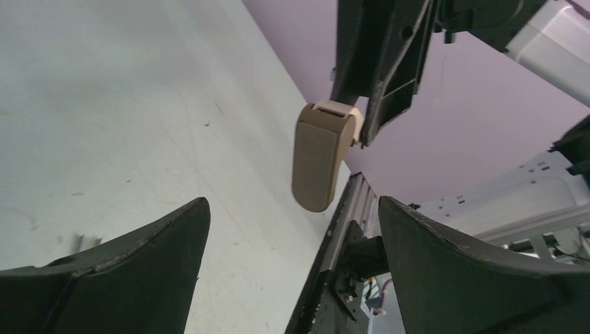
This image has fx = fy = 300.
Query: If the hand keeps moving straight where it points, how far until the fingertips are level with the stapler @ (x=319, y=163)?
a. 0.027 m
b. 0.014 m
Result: a
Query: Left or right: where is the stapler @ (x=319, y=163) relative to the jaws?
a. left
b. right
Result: b
